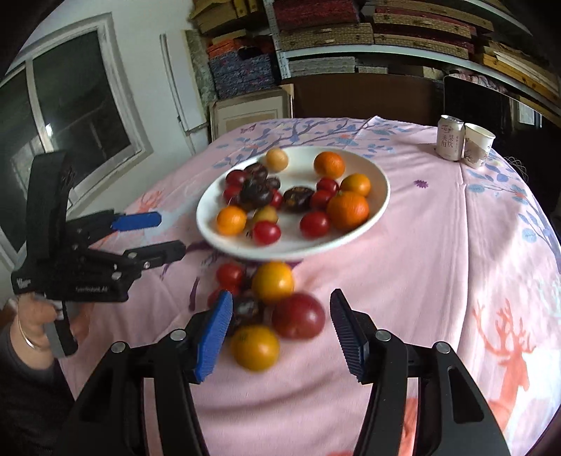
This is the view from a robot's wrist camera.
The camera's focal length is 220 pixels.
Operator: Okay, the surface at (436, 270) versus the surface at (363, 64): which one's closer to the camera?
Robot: the surface at (436, 270)
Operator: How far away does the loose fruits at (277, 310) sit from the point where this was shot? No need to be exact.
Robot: ~16 cm
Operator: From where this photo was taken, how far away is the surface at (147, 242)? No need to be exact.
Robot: ~31 cm
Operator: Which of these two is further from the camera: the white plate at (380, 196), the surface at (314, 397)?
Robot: the white plate at (380, 196)
